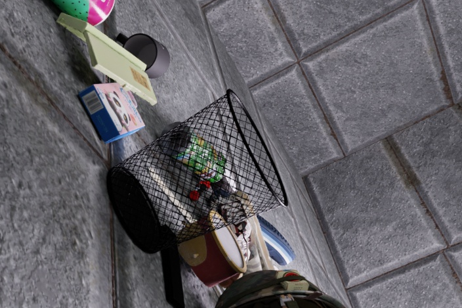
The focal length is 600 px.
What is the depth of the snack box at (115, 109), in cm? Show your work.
Opposite edges: (99, 83), (126, 136)
Actual size across the view ≈ 9.7 cm
Size in the image = sqrt((126 - 99)^2 + (136 - 83)^2) = 59 px
Distance from the camera = focal length * actual size / size in the image = 600 * 9.7 / 59 = 98.6 cm
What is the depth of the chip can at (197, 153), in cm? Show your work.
Opposite edges: (163, 133), (223, 177)
Actual size across the view ≈ 15.8 cm
Size in the image = sqrt((223 - 163)^2 + (177 - 133)^2) = 74 px
Distance from the camera = focal length * actual size / size in the image = 600 * 15.8 / 74 = 128.1 cm
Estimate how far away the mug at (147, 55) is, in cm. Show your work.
Opposite edges: (119, 33), (159, 77)
Actual size across the view ≈ 12.3 cm
Size in the image = sqrt((159 - 119)^2 + (77 - 33)^2) = 59 px
Distance from the camera = focal length * actual size / size in the image = 600 * 12.3 / 59 = 125.1 cm
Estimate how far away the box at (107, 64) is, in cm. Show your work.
Opposite edges: (56, 22), (152, 89)
Actual size across the view ≈ 19.8 cm
Size in the image = sqrt((152 - 56)^2 + (89 - 22)^2) = 117 px
Distance from the camera = focal length * actual size / size in the image = 600 * 19.8 / 117 = 101.5 cm
